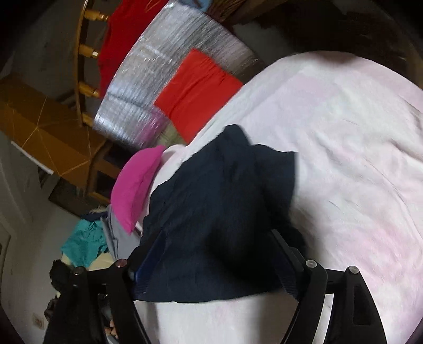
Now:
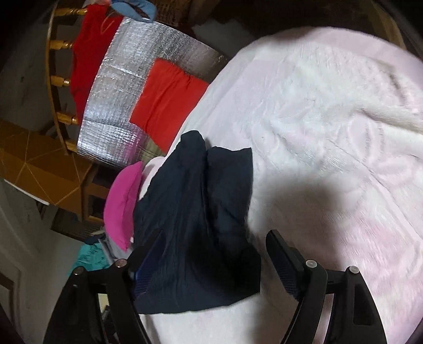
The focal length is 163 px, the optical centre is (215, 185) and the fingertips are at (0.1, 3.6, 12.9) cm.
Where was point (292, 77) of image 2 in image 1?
[338, 99]
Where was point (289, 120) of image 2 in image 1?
[335, 135]
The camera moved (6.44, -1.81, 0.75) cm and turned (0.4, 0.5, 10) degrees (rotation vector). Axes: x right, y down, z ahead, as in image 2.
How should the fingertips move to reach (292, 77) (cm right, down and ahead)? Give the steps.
In image 1: (338, 99)
Lens distortion: too large to triangulate
Depth by eye ~ 18.6 cm
Right of the camera ~ 11.8 cm
Down from the camera ~ -16.4 cm
From the fingertips = (right, down, depth) - fingertips = (11.8, -16.4, 18.6) - (0.1, 3.6, 12.9) = (11.7, -20.0, 5.7) cm
Between the fingers? no
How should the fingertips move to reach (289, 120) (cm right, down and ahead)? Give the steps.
In image 1: (335, 135)
Lens distortion: too large to triangulate
Depth by eye ~ 17.7 cm
Right of the camera ~ 9.4 cm
Down from the camera ~ -8.2 cm
From the fingertips = (right, down, depth) - fingertips = (9.4, -8.2, 17.7) - (0.1, 3.6, 12.9) = (9.3, -11.8, 4.8) cm
Between the fingers? no
